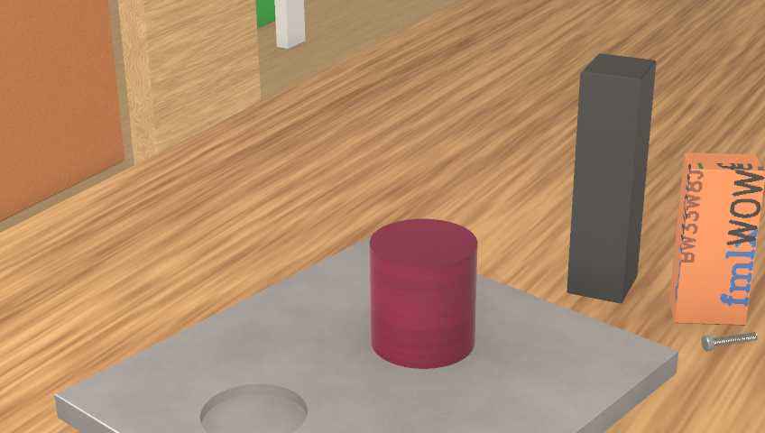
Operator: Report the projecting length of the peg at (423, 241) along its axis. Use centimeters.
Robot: 5.1cm
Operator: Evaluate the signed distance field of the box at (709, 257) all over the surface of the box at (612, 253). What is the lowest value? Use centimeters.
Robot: 2.1cm
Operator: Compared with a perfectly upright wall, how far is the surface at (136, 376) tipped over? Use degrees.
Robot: 90 degrees
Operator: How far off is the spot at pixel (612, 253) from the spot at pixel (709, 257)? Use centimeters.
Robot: 4.9cm
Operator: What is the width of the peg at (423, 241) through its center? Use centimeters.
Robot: 4.8cm
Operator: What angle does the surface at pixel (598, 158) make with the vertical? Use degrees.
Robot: 0 degrees
